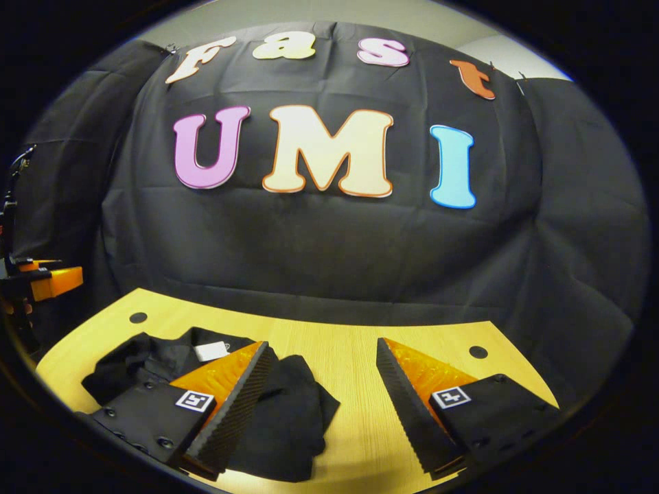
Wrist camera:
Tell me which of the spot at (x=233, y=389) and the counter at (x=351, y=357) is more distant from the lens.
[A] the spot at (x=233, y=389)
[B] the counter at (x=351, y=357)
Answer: B
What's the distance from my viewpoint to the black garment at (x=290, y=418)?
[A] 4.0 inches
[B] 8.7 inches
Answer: B
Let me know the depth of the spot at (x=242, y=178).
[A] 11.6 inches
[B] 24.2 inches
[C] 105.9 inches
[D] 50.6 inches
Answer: B
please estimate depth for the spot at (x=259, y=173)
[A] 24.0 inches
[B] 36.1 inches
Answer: A
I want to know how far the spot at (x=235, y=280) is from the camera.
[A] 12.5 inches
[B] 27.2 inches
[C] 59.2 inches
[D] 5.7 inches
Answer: B
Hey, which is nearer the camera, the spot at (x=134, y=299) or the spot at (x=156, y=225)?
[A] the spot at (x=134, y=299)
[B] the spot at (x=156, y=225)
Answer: A
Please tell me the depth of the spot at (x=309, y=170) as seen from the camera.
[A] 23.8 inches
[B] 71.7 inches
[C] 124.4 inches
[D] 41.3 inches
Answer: A
